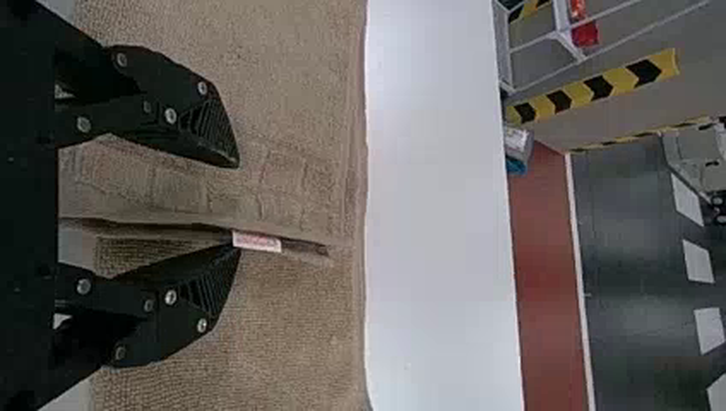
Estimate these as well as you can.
### Tell me the distance between the camera and the spot at pixel column 603, row 122. [inches] Number only.
83.7

### How much distance separates the camera from the spot at pixel column 255, row 45, in inches? Number only.
9.5

### Can you estimate how far the spot at pixel column 606, row 158 is from the tag seen at column 257, row 240, in inches? Number only.
157.8

### How much distance separates the camera from the spot at pixel column 300, row 101, in inches? Number only.
10.0

### Distance between the spot at pixel column 603, row 122 and the spot at pixel column 276, row 279 please
[inches] Number only.
95.2

### What depth does the camera see the tag seen at column 257, row 240 at, in inches? Number only.
8.4

### Find the distance between the spot at pixel column 255, row 45 and the spot at pixel column 300, row 101. [inches] Number only.
1.8

